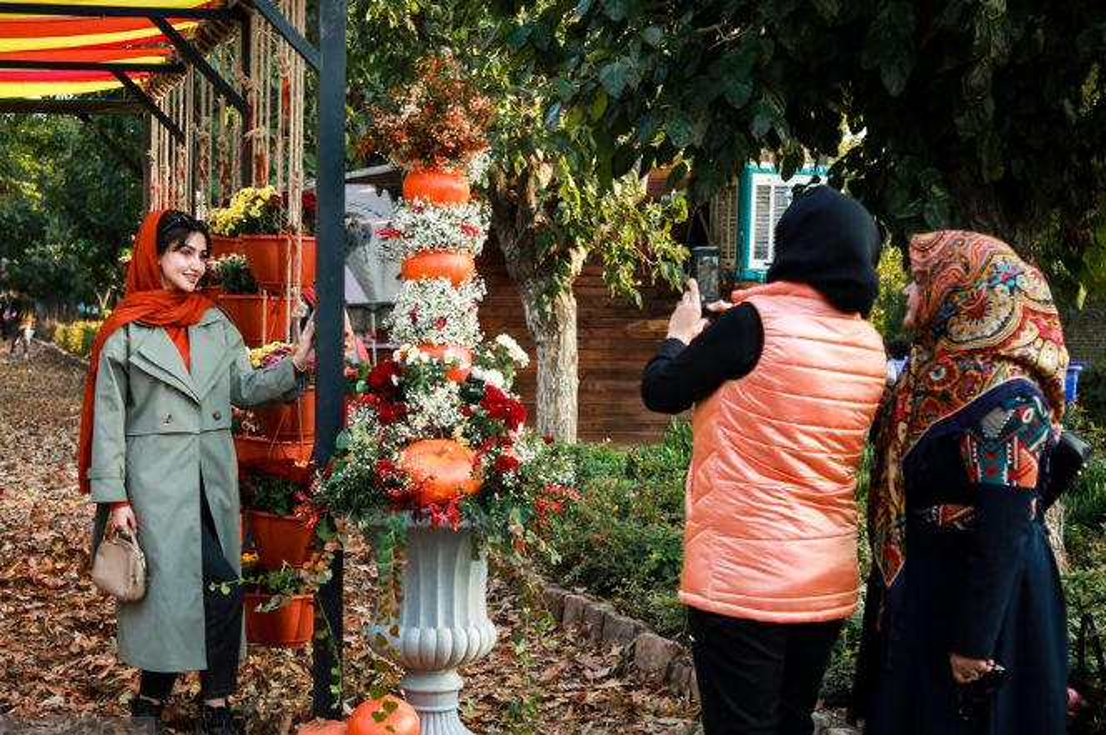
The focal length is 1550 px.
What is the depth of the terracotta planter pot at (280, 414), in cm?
616.4
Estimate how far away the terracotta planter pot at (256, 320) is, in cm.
638.3
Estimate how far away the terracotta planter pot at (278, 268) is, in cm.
623.8
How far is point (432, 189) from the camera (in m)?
5.496
